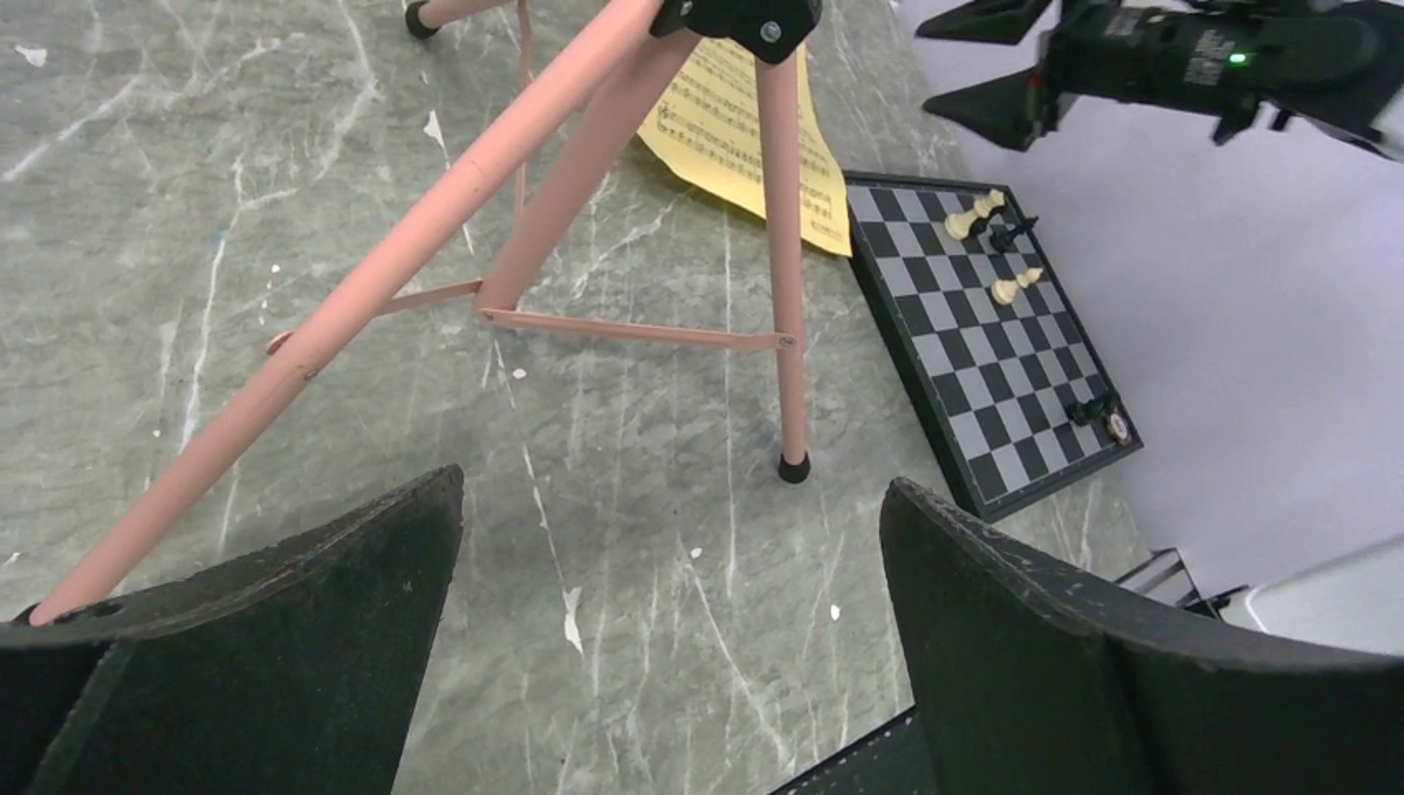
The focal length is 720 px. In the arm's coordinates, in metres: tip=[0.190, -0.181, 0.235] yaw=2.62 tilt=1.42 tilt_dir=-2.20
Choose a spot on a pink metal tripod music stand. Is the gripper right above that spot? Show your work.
Pink metal tripod music stand: pixel (596, 73)
Where the gripper would land: (403, 644)
Error right in the image ≈ -0.027 m (as if seen from straight overhead; perspective puts the point's pixel right of the landing spot)
Error up in the image ≈ 0.113 m
Image right, in the arm's axes = (cos(yaw), sin(yaw)) = (cos(2.62), sin(2.62)) = (-0.867, 0.498)
Image up, in the arm's axes = (-sin(yaw), cos(yaw)) = (-0.498, -0.867)
Move = error right × image right + error up × image up = -0.027 × (-0.867, 0.498) + 0.113 × (-0.498, -0.867) = (-0.033, -0.111) m
Goal = tip + move = (0.190, -0.181) + (-0.033, -0.111) = (0.157, -0.292) m
Length of the move = √((-0.033)² + (-0.111)²) = 0.116 m
Lined up (within 0.02 m)? 0.116 ≥ 0.02, so no
